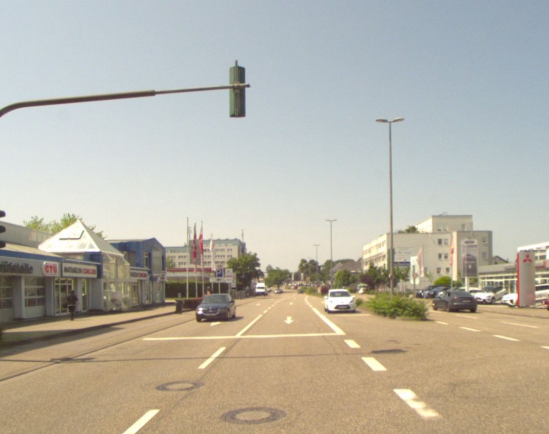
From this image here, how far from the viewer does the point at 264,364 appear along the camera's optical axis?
10.0 metres

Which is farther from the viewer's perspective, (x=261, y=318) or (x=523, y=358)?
(x=261, y=318)

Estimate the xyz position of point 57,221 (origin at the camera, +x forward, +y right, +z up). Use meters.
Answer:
(72.73, -32.85, -1.06)

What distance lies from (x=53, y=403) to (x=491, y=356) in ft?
29.2

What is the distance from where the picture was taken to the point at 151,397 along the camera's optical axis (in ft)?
23.5

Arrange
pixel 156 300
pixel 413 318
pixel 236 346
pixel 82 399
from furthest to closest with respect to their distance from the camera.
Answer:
pixel 156 300 → pixel 413 318 → pixel 236 346 → pixel 82 399

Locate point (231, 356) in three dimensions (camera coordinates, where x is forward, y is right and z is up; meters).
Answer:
(11.33, -1.07, -3.49)

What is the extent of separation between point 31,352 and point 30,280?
19351 mm

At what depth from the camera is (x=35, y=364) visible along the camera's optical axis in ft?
34.2

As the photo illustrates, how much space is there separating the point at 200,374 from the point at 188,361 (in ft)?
5.84

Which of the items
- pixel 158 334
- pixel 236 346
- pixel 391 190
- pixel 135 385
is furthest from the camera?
pixel 391 190

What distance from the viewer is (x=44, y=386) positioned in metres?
8.31

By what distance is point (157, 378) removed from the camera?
8.74 meters

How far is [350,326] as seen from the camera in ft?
59.8

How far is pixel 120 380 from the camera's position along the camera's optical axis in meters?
8.59

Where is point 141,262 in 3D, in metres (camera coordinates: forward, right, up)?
(47.27, -13.34, -4.80)

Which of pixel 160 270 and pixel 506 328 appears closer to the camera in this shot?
pixel 506 328

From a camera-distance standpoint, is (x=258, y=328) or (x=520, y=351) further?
(x=258, y=328)

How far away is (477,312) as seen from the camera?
28.7m

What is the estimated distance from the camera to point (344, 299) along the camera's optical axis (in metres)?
27.5

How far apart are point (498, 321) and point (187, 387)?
18.2 metres

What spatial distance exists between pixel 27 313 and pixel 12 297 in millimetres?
3388

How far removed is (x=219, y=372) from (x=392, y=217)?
1724 centimetres
